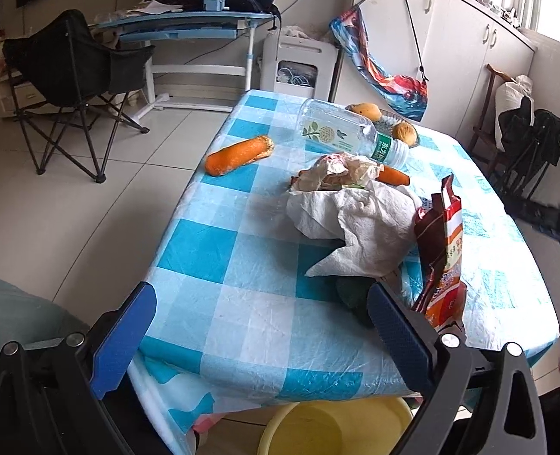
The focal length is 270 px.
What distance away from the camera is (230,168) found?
0.281 meters

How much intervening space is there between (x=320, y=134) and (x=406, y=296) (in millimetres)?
226

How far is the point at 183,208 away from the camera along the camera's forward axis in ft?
0.779

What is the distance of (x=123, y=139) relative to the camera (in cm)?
105.8

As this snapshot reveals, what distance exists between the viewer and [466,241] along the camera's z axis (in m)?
0.269

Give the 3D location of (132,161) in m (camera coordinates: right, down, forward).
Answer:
(-0.609, -0.267, 0.952)

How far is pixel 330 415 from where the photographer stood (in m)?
0.411

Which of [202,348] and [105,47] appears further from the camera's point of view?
[105,47]

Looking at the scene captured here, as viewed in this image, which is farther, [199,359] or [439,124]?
[439,124]

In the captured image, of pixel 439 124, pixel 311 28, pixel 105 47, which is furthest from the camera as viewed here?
pixel 439 124

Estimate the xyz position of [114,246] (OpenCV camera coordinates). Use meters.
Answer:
(-0.488, 0.064, 0.676)

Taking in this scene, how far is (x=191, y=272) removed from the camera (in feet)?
0.635

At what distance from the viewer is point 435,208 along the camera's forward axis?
0.164 metres

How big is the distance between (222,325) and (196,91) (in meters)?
1.596

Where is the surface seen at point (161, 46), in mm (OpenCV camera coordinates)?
(-677, -1050, 1169)

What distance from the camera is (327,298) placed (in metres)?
0.198

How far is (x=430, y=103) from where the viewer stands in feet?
3.714

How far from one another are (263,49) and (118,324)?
139.8 centimetres

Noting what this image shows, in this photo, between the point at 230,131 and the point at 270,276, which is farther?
the point at 230,131

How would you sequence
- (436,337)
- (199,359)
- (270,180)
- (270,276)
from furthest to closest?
(270,180)
(270,276)
(199,359)
(436,337)

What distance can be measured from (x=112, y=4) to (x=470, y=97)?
7.249ft

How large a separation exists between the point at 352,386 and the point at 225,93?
5.205 ft

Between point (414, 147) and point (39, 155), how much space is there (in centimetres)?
152.3
